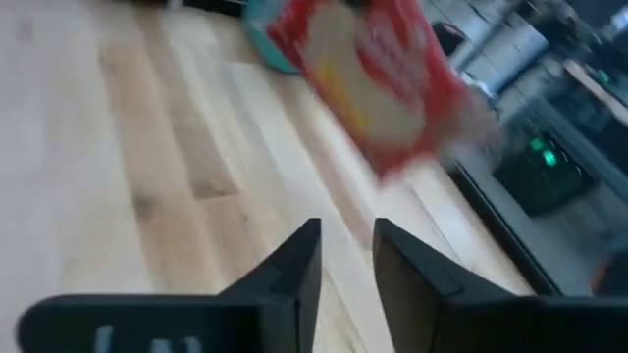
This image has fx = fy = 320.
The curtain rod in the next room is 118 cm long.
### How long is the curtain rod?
118 cm

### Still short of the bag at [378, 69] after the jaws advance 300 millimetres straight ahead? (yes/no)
No

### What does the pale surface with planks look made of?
It seems to be made of light wood.

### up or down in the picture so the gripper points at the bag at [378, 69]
Up

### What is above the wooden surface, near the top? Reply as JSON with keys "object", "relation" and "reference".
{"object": "red bag", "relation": "above", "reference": "wooden surface"}

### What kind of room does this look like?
It looks like a kitchen, with a stove or similar appliance in the background.

